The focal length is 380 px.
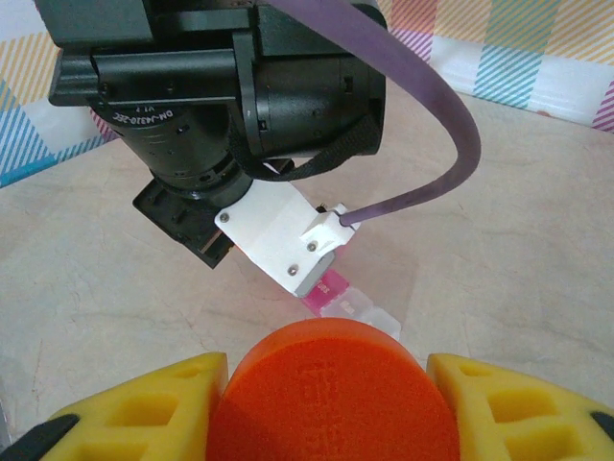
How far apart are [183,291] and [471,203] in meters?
0.323

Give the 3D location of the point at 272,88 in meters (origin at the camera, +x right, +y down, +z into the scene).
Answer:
(-0.012, -0.056, 0.147)

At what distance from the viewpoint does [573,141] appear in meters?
0.486

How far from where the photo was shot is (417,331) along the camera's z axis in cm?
31.1

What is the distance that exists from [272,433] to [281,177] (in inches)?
5.09

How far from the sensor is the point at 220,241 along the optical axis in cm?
26.5

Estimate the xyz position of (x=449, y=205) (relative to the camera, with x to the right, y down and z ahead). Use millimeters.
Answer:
(165, -30, 421)

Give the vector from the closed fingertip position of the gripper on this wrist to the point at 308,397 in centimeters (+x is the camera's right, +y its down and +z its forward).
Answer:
(0.0, -0.4, -2.3)

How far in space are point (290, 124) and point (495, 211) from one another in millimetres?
332

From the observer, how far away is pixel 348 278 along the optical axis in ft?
1.183

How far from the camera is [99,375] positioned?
0.313 m

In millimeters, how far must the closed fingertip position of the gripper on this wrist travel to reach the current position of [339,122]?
100

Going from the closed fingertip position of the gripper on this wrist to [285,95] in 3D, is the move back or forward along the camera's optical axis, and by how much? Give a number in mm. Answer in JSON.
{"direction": "forward", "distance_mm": 55}

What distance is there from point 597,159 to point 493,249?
0.216 m

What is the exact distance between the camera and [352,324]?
0.260 feet

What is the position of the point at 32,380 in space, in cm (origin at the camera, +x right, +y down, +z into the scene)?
(-22.9, 12.6, 31.6)

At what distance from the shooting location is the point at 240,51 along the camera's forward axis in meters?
0.143

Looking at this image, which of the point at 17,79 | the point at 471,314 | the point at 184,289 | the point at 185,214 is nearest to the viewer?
the point at 185,214

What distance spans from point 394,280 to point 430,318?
0.049 metres

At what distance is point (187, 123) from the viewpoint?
16.2 centimetres

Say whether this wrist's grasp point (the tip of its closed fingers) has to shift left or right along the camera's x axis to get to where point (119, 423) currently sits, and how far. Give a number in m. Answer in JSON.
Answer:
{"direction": "left", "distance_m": 0.032}

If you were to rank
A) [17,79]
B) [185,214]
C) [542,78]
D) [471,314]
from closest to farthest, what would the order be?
[185,214] < [471,314] < [542,78] < [17,79]

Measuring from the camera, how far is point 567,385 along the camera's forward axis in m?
0.267

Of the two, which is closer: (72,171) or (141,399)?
(141,399)

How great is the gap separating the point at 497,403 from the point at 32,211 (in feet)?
1.936
